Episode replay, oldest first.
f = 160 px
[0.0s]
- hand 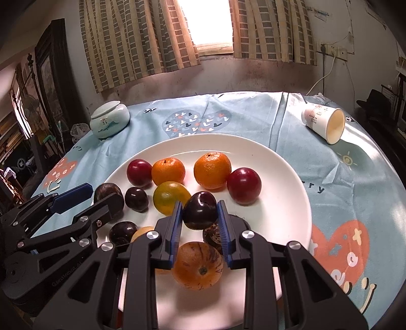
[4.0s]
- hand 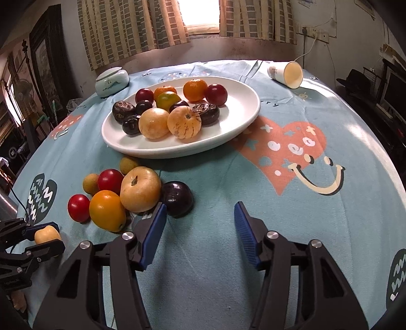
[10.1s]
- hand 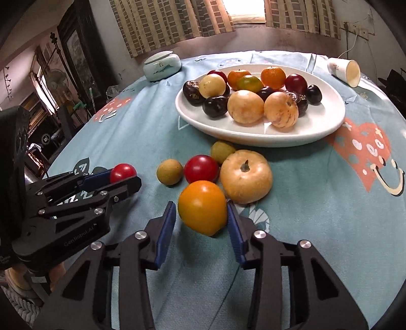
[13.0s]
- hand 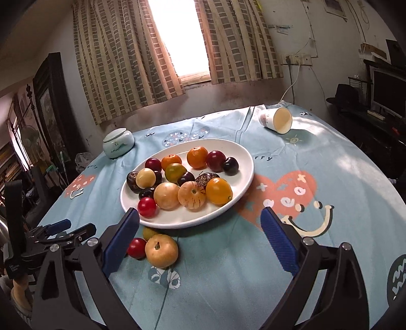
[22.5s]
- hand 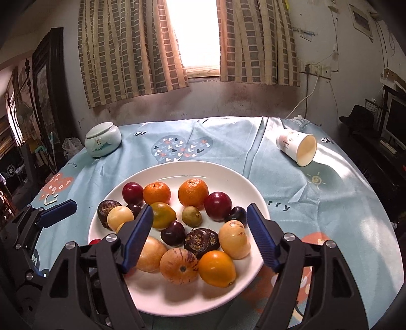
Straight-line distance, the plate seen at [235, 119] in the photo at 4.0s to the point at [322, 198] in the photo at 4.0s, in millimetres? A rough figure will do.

157mm

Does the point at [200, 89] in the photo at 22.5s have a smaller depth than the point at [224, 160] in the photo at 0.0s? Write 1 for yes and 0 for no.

0

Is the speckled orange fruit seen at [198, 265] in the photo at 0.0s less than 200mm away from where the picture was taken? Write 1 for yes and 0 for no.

1

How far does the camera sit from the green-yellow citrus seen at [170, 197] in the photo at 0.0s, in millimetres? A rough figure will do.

156mm

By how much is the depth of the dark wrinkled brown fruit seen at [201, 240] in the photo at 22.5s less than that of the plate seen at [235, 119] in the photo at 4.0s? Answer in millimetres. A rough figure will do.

51mm

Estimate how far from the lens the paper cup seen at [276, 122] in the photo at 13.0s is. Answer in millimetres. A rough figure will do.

358mm

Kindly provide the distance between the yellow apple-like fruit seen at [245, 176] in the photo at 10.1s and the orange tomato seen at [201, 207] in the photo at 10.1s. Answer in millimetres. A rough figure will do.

40mm

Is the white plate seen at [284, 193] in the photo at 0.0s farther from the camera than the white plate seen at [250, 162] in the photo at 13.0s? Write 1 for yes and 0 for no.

0

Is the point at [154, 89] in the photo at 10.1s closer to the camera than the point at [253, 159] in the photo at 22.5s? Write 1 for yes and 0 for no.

0

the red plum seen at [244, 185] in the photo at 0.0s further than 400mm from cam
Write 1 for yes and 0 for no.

0

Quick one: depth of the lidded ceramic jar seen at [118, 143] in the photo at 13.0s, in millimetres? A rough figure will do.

521mm

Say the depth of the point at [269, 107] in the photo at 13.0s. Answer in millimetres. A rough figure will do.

536mm

